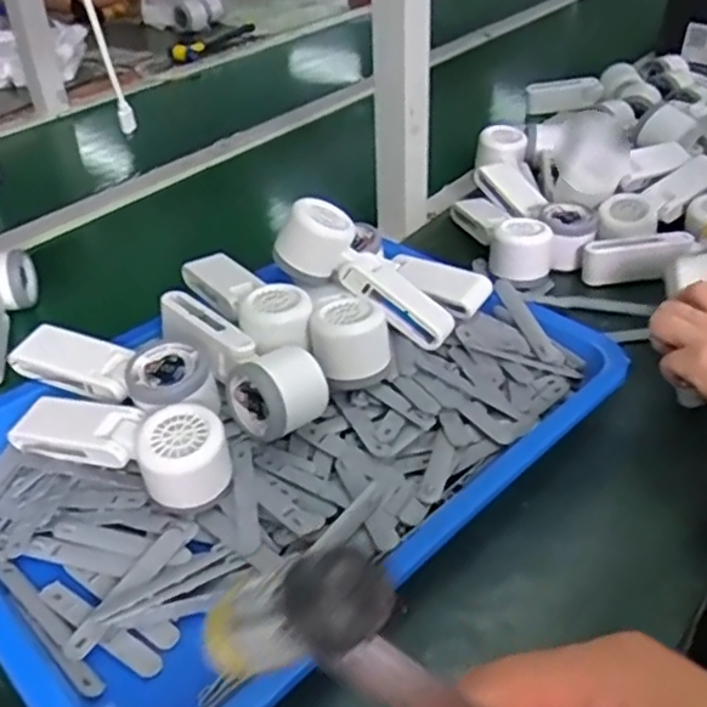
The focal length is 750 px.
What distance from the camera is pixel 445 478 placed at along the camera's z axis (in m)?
0.514

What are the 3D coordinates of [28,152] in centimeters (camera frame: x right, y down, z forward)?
(-55.5, -34.4, 127.9)

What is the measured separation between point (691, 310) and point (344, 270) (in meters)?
0.269

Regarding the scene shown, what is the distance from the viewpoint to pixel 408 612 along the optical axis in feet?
1.497

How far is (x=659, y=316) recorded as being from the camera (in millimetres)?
557

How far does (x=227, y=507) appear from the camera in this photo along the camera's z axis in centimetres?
50.6

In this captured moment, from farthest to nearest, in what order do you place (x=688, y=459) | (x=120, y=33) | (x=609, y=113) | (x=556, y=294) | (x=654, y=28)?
(x=120, y=33)
(x=654, y=28)
(x=609, y=113)
(x=556, y=294)
(x=688, y=459)

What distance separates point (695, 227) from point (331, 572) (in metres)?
0.698

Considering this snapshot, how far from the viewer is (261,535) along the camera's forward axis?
0.480 m

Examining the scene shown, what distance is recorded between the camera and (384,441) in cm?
53.6

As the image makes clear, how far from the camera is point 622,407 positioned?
0.611 m

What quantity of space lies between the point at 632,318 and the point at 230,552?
0.427m

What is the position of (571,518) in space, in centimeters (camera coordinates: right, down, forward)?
(14.7, 11.1, 50.5)

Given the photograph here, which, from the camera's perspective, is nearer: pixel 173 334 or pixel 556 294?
pixel 173 334

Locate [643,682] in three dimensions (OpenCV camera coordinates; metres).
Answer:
(0.087, 0.098, 0.224)

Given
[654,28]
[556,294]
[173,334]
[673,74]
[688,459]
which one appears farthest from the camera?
[654,28]

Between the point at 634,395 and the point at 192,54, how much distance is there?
121.2 cm

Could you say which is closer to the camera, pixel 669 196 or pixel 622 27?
pixel 669 196

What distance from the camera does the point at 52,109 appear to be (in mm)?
1231

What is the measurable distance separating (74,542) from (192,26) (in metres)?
1.519

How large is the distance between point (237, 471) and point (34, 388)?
0.597 ft

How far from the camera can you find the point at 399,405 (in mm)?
564

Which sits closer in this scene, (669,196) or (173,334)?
(173,334)
